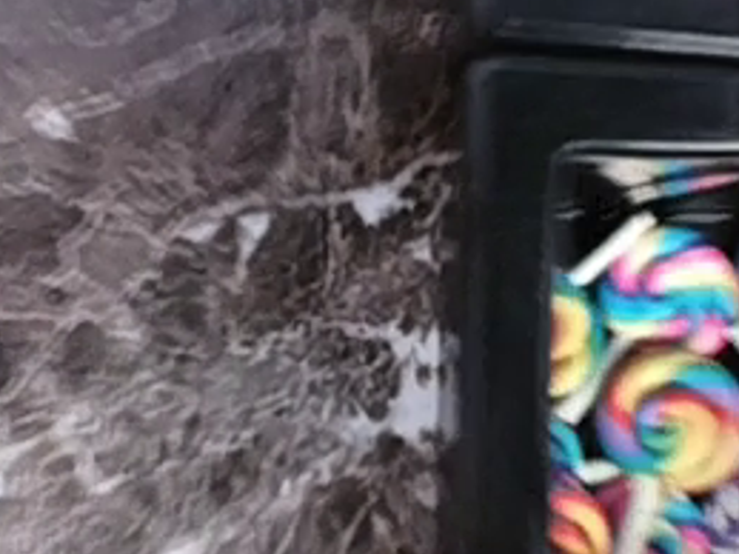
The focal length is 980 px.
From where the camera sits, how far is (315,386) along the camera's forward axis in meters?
0.17

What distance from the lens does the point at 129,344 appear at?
0.17m

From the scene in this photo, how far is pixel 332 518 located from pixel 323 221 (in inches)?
2.09

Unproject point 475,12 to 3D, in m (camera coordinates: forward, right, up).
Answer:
(0.096, 0.011, 0.027)

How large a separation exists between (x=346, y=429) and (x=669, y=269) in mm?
64

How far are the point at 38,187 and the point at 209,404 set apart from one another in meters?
0.05

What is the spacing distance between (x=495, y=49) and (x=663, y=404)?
0.292 ft

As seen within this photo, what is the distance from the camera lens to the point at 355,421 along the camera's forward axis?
0.569 feet

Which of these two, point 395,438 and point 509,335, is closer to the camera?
point 509,335

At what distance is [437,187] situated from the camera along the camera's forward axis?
17.4cm

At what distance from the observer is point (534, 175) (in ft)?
0.32

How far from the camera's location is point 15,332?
168 millimetres

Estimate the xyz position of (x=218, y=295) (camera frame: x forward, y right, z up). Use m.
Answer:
(0.171, -0.026, -0.003)

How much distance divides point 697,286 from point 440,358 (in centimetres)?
4.8

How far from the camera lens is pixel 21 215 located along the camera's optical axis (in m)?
0.17

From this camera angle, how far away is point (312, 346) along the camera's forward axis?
0.17 metres

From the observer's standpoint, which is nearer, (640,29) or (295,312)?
(640,29)

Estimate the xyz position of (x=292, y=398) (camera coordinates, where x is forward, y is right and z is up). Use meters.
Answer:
(0.172, -0.014, -0.021)

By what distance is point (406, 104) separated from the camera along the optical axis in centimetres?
17.3

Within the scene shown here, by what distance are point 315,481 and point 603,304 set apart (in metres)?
0.06
